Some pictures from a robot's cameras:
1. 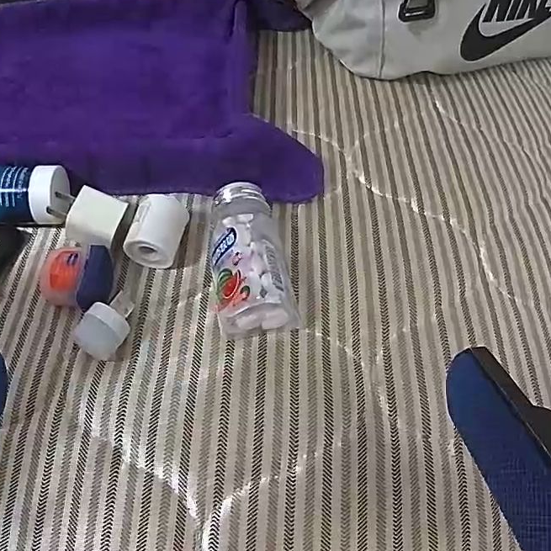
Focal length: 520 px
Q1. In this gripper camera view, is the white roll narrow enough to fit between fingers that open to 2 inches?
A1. yes

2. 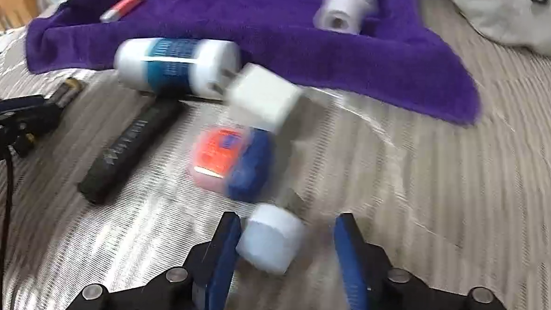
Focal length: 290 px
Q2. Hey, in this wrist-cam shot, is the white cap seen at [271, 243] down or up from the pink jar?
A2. down

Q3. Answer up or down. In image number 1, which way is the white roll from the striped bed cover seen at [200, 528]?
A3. up

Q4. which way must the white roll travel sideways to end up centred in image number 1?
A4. right

